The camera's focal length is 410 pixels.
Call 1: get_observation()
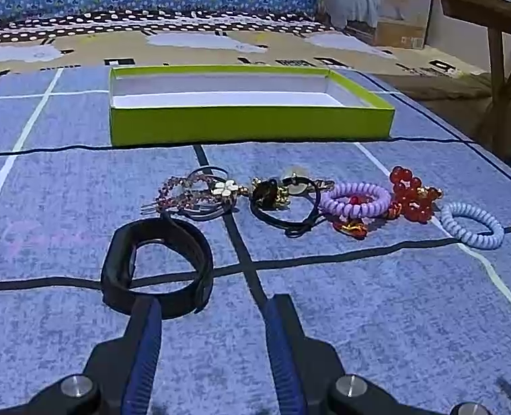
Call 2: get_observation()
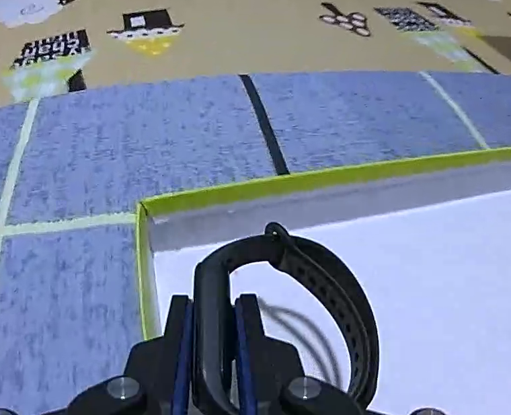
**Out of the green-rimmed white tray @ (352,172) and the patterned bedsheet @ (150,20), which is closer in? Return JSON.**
{"estimate": "green-rimmed white tray"}

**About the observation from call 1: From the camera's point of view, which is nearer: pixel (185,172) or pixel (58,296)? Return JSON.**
{"estimate": "pixel (58,296)"}

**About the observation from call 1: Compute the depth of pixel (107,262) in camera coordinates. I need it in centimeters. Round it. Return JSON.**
{"estimate_cm": 19}

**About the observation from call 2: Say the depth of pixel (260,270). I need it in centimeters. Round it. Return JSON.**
{"estimate_cm": 18}

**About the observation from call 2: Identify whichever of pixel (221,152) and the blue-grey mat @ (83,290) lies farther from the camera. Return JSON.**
{"estimate": "pixel (221,152)"}

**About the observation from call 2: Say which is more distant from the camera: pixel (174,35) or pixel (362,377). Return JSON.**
{"estimate": "pixel (174,35)"}

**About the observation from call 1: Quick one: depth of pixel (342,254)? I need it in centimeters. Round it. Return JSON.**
{"estimate_cm": 24}

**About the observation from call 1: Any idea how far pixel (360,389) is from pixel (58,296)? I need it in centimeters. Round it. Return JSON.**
{"estimate_cm": 16}

